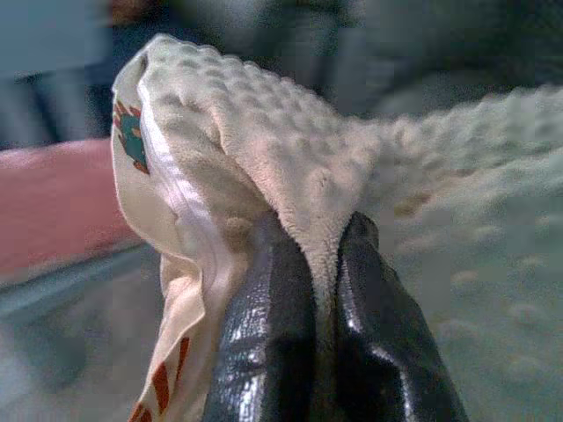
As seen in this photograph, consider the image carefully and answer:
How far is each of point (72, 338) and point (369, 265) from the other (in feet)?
3.186

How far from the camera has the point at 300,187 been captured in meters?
0.091

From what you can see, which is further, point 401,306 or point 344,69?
point 344,69

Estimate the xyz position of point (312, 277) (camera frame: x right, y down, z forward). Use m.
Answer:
(0.005, 0.012, 0.068)

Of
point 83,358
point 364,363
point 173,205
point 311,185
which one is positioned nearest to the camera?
point 364,363

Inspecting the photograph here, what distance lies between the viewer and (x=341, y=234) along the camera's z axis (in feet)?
0.257

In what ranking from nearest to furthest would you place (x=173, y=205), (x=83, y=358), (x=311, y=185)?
(x=311, y=185) → (x=173, y=205) → (x=83, y=358)

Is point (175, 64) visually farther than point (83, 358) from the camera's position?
No

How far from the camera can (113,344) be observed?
0.843 metres

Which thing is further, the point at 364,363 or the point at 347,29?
the point at 347,29

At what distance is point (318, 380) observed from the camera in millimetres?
64

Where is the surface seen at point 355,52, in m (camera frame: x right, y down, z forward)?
(0.169, -0.385, 0.855)

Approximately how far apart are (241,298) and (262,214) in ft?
0.114

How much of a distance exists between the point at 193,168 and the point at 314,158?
1.47 inches

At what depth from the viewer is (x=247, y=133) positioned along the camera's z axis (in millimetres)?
114

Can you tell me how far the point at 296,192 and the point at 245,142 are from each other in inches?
1.22

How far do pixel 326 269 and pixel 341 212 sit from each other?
20 millimetres

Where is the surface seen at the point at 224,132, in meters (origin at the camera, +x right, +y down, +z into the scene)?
(-0.019, -0.026, 0.114)

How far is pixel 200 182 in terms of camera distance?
10.7 centimetres

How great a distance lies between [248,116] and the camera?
0.125 m

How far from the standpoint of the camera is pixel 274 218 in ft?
0.277

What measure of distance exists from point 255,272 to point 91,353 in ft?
3.079

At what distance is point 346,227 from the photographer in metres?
0.081
